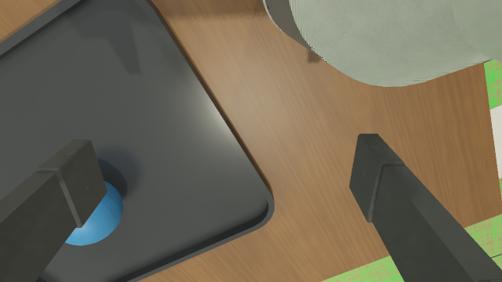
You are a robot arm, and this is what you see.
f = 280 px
Query: Work out whether, in its camera frame, the gripper shifts up or down to point straight at the spot at pixel [119, 239].
Result: down
Query: Distance of the tray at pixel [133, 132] from the lens?
Result: 18.2 centimeters
Query: Looking at the gripper, is the tray off to its left or its right?
Result: left
Query: What horizontal-and-vertical displacement aligns the gripper with the spot at pixel [353, 258]?
Result: 10.2 centimeters to the right; 15.6 centimeters down
Query: For the spot at pixel [478, 157], what's the left/right correction for the gripper?
Result: 17.9 centimeters to the right
Query: Identify whether the spot at pixel [119, 239] is left or right of the gripper in the image.
Result: left
